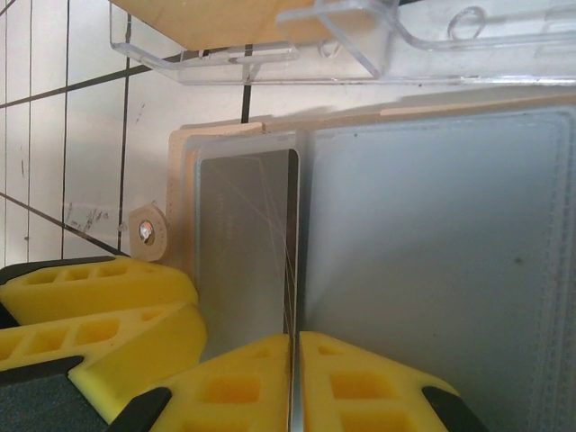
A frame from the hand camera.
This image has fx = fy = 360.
What direction, left or right, puts the gripper in line with the grey credit card at (242, 243)? left
How far from the camera would you say the grey credit card at (242, 243) is (mm)? Number only. 119
